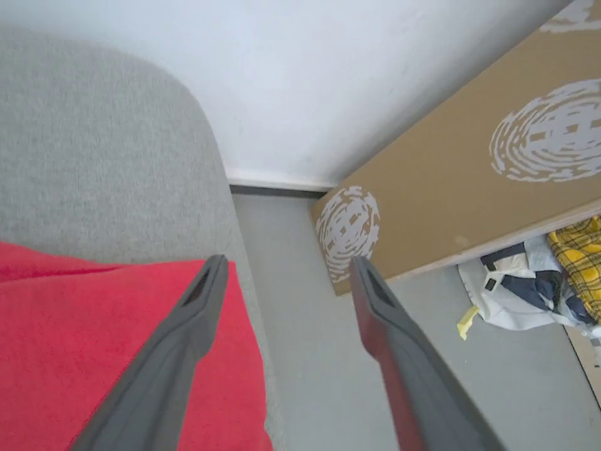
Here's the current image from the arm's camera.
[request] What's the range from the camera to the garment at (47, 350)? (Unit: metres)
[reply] 0.153 meters
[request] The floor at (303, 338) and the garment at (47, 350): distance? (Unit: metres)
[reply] 0.513 meters
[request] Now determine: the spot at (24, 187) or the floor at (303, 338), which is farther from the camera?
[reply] the floor at (303, 338)
